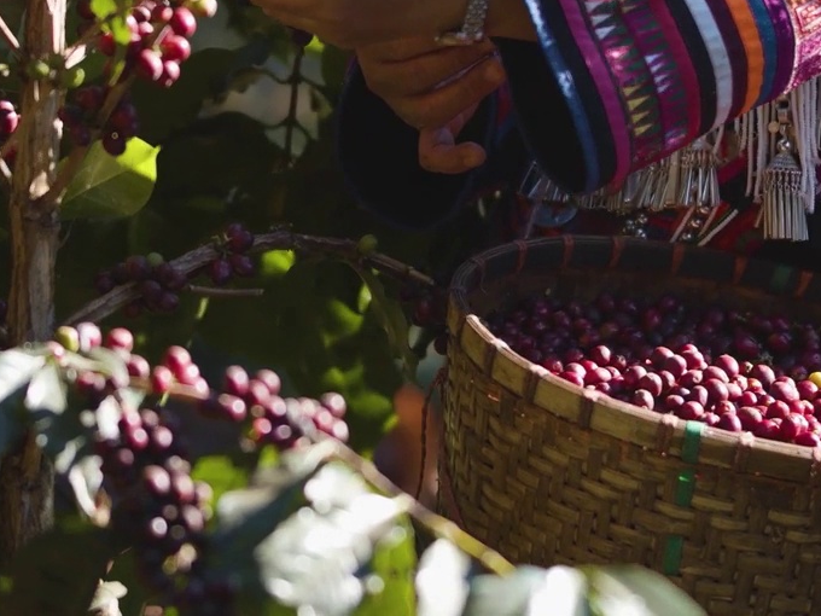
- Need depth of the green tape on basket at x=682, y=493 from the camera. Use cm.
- About 118.8 centimeters.
